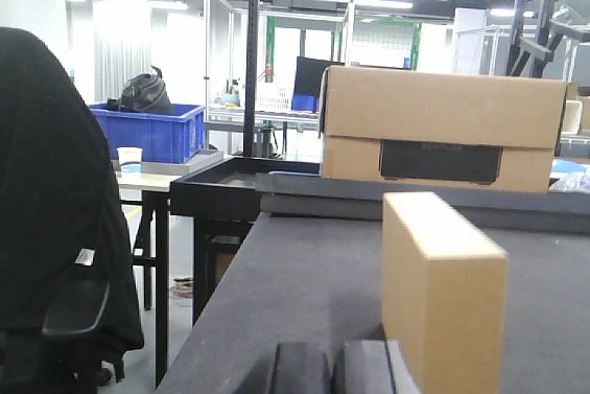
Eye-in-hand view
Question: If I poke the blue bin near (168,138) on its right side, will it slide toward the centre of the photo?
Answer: no

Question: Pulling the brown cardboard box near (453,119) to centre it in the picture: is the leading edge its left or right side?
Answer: left

